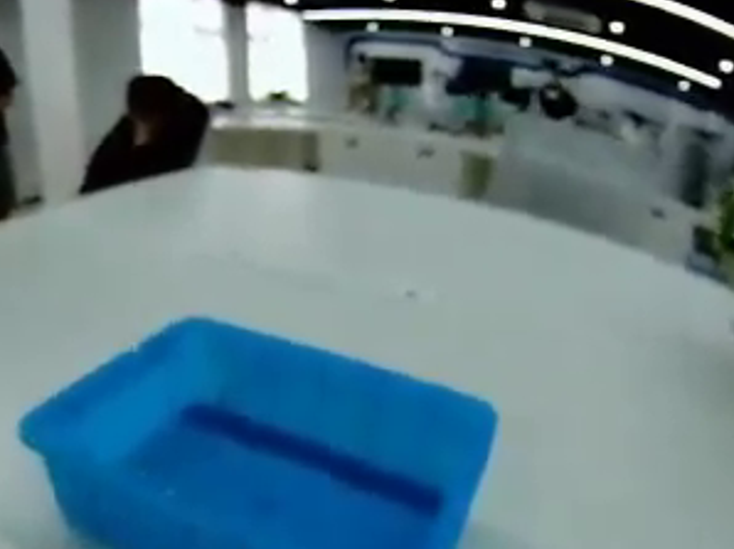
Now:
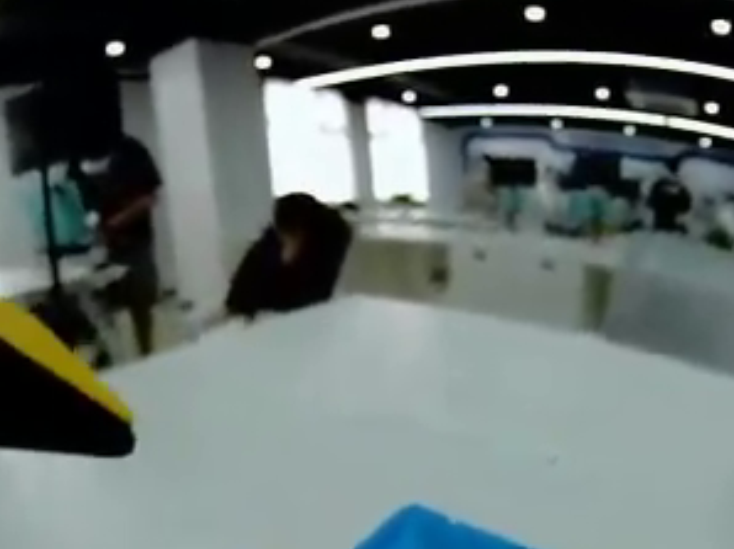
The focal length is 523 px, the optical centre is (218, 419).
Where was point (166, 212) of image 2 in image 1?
[26, 117]
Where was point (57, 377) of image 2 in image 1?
moved
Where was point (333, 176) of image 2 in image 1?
[208, 76]
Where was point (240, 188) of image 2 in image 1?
[106, 88]
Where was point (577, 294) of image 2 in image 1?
[456, 182]
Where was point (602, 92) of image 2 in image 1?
[498, 2]
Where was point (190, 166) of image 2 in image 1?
[55, 69]
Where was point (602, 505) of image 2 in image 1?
[473, 340]
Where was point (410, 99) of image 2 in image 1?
[292, 2]
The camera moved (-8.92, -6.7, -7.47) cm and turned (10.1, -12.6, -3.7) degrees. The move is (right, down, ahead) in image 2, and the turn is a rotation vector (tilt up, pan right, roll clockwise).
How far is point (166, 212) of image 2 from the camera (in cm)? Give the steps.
Match in image 1: (26, 117)
Lens distortion: too large to triangulate
Estimated depth: about 443.6 cm
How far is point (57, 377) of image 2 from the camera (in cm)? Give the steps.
Match in image 1: it moved, so can't triangulate
Estimated depth: about 14.3 cm
